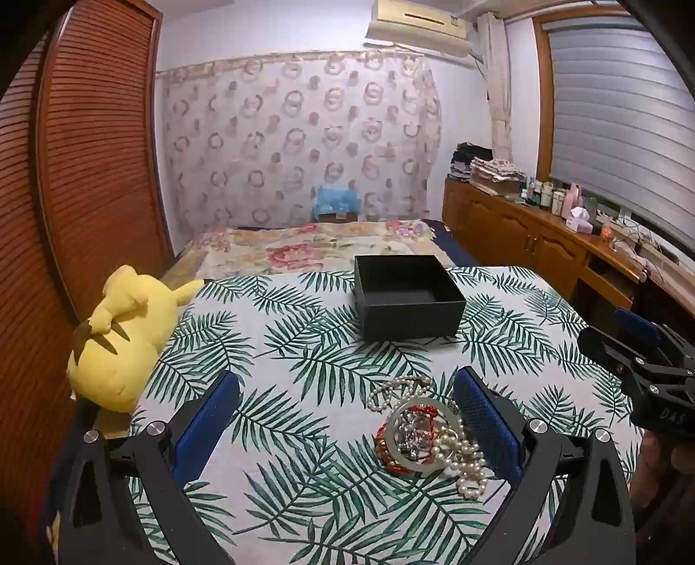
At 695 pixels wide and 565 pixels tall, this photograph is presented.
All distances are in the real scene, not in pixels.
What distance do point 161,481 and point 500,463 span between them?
9.8 cm

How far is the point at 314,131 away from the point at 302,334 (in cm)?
199.3

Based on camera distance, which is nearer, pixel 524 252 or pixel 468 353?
pixel 468 353

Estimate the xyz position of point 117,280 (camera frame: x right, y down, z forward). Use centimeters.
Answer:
(-57.1, -3.8, 48.0)

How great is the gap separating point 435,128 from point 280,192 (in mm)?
1420

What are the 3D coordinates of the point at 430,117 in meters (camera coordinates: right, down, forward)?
(0.696, -1.502, 1.811)

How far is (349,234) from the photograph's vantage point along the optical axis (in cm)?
142.9

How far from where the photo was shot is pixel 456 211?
2.068 meters

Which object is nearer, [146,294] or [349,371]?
[349,371]

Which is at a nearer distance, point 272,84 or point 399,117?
point 272,84

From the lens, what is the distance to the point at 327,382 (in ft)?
0.909

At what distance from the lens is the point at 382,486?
0.597 feet

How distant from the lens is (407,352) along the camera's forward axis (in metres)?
0.314

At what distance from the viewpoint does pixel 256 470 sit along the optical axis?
189mm

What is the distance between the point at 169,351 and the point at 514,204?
1.847 meters

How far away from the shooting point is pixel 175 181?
1759 millimetres

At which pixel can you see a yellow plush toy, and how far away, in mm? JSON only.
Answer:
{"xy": [121, 339], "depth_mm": 445}

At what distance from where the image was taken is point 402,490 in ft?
0.584
